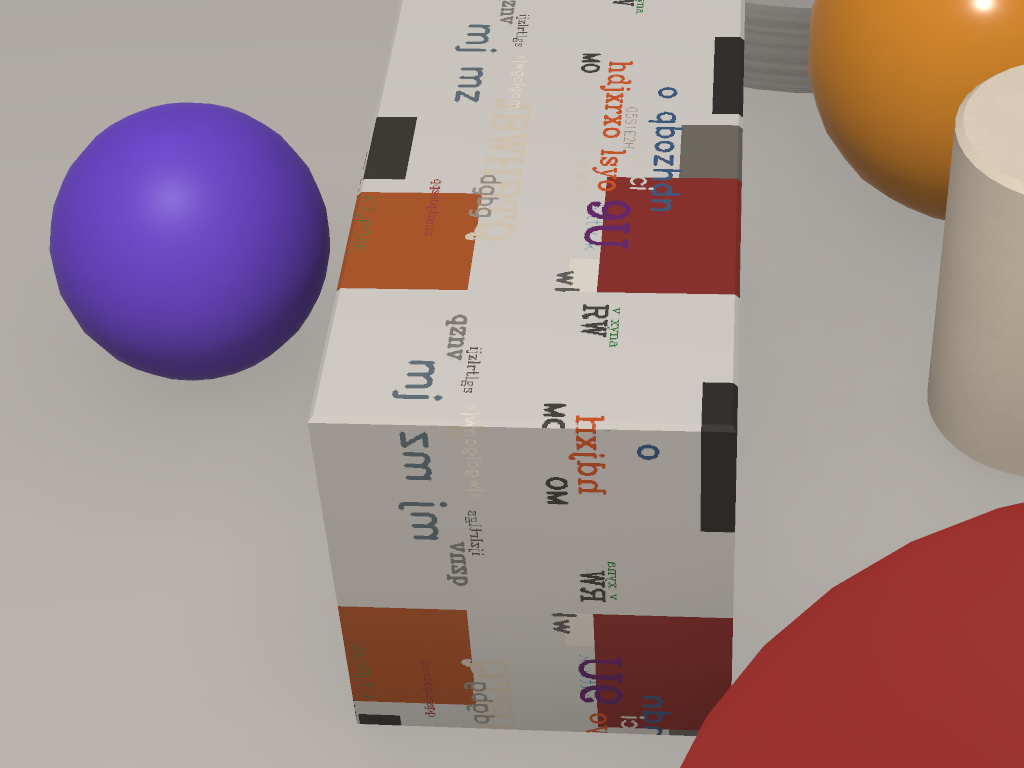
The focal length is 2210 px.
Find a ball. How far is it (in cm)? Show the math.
Pixel: (189, 241)
Edge pixels: (50, 241), (329, 241)
Size in the image = 329 - 50 = 279 px
True size ~ 5.5 cm
Depth = focal length * true size / size in the image = 2210 * 5.5 / 279 = 43.6 cm
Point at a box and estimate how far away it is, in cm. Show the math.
Pixel: (540, 370)
Edge pixels: (321, 360), (737, 368)
Size in the image = sqrt((737 - 321)**2 + (368 - 360)**2) = 416 px
True size ~ 6.6 cm
Depth = focal length * true size / size in the image = 2210 * 6.6 / 416 = 35.1 cm
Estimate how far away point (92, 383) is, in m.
0.465
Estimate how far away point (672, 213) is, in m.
0.375
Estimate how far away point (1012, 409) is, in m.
0.419
